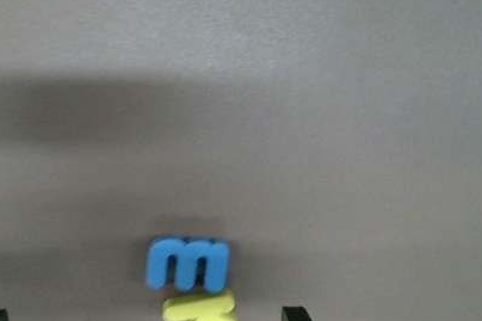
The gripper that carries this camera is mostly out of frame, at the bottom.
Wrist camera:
The gripper must shift which way to line up with the yellow letter at [201, 314], left or right? Right.
From the wrist camera, does the blue letter at [186, 265] show up left or right of the gripper? Right.
How far in front of the tool tip does the blue letter at [186, 265] sit along the tool axis, ignoring sideways offset? 49 mm.
How far above or below the gripper's pointing line is the yellow letter at [201, 314] in the wrist camera image? 25 mm down.
